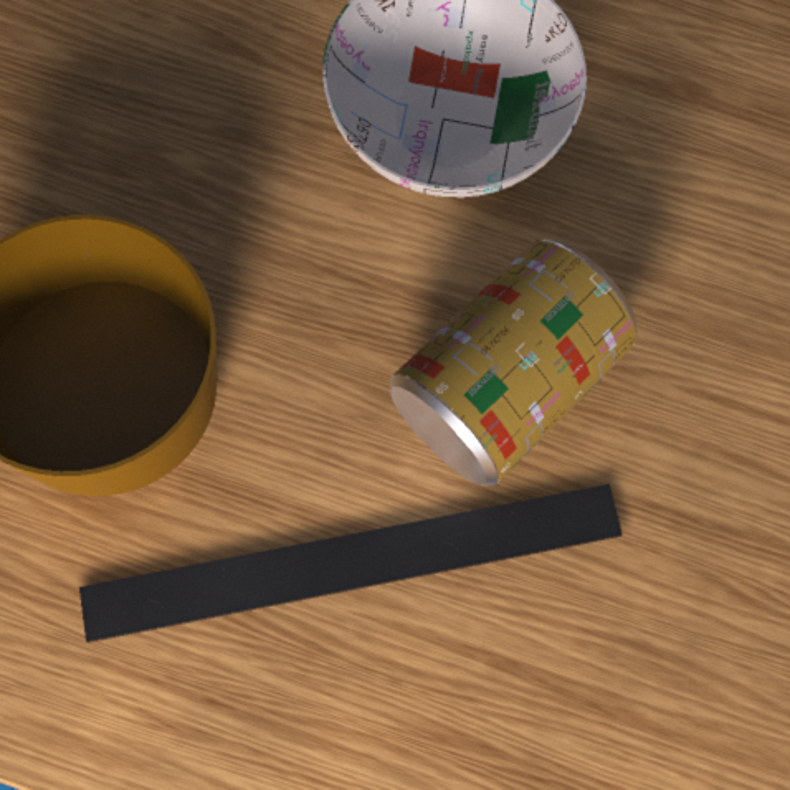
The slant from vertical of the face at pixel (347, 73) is 37°.
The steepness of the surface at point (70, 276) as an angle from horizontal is 84°.
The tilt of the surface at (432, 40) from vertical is 50°.
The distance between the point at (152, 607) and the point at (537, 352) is 23 cm.
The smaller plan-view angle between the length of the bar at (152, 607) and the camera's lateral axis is 11°.
